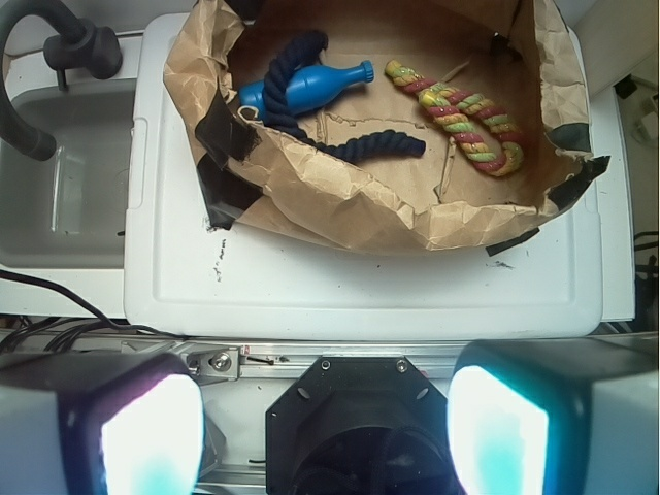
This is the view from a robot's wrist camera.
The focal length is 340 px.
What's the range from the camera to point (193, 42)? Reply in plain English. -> Maybe 20.6 cm.
